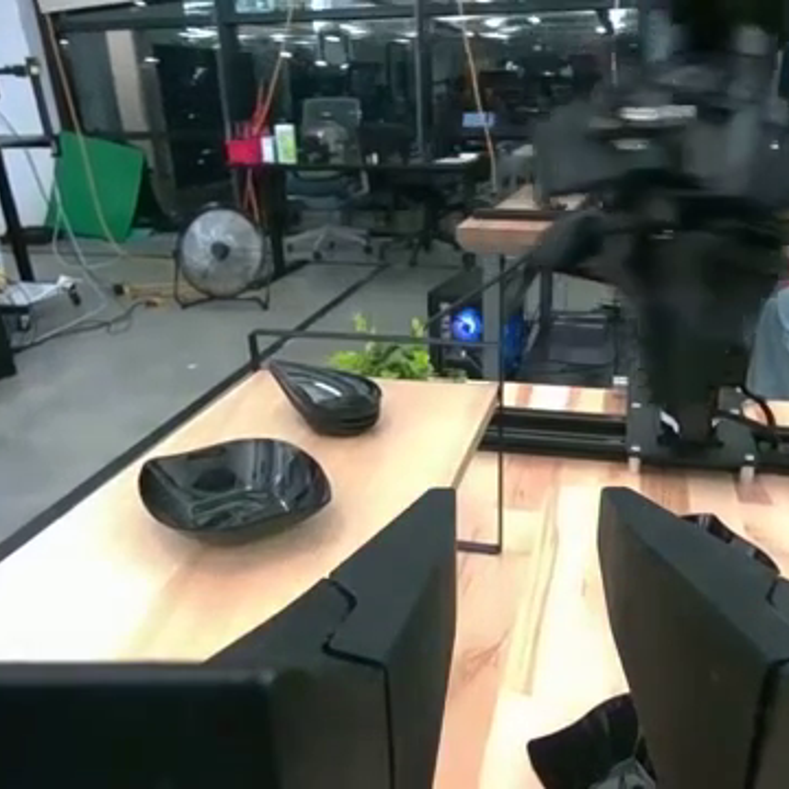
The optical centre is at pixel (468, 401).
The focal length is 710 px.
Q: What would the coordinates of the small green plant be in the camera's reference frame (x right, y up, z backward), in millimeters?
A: (-67, 35, -593)
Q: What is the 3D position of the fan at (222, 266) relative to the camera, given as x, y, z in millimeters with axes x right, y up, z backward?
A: (-1369, 763, -3975)
